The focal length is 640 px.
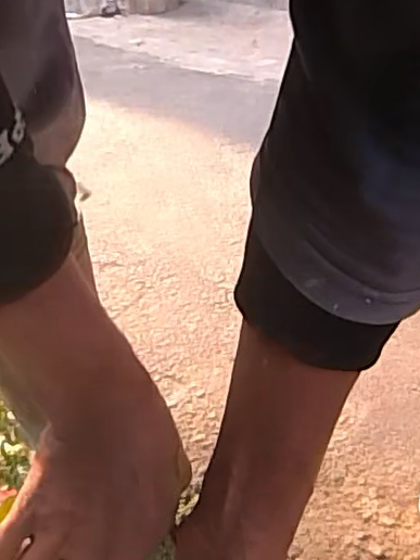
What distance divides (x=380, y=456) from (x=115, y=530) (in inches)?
15.10

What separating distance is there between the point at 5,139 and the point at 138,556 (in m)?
0.234

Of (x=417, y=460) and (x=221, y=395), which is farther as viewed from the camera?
(x=221, y=395)

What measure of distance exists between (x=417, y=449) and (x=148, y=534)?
1.294 feet

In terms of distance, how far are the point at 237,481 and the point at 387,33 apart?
22.8 centimetres

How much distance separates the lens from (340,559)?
563mm

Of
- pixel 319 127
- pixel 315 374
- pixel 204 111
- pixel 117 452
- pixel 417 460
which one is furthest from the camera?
pixel 204 111

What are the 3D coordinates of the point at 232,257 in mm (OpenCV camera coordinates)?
(39, -34, 1064)

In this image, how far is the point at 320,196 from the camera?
26.7 centimetres

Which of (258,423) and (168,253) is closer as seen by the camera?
(258,423)

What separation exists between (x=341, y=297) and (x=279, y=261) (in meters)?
0.033

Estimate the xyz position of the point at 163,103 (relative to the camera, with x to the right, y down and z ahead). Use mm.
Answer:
(-140, -544, 2144)

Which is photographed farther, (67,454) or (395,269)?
(67,454)

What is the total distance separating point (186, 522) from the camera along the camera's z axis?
0.374 meters

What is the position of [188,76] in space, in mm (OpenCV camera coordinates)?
(-61, -629, 2150)

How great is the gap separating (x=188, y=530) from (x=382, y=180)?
238 millimetres

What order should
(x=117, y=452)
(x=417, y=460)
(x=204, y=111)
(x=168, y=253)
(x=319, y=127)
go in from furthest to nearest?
(x=204, y=111) > (x=168, y=253) > (x=417, y=460) > (x=117, y=452) > (x=319, y=127)

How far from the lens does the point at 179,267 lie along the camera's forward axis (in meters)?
1.063

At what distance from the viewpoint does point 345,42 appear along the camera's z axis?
9.29 inches

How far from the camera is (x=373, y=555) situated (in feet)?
1.834

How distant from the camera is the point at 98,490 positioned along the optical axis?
353mm

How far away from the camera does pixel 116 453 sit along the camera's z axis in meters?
0.353

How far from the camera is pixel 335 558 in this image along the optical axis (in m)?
0.564
